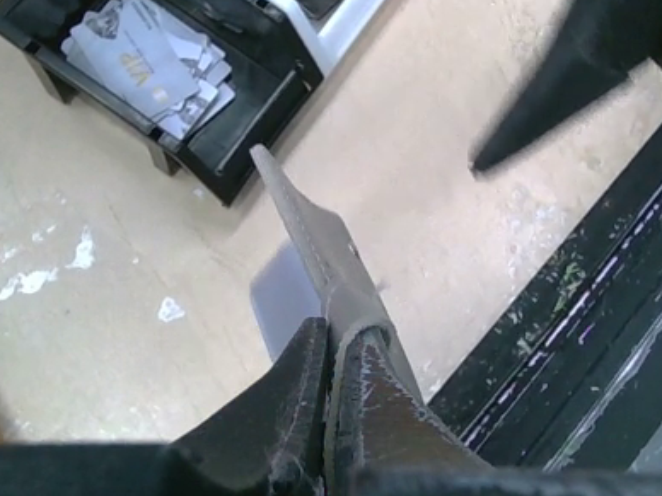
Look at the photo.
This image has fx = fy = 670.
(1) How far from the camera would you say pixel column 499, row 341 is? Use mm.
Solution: The depth is 503 millimetres.
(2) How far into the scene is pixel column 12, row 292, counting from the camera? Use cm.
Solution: Maybe 46 centimetres.
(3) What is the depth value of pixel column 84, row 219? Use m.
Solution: Approximately 0.47 metres.
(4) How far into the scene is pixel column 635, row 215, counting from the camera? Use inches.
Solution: I'd say 21 inches.
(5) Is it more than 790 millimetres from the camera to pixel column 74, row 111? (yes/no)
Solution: no
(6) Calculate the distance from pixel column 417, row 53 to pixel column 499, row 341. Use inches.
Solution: The distance is about 9 inches.
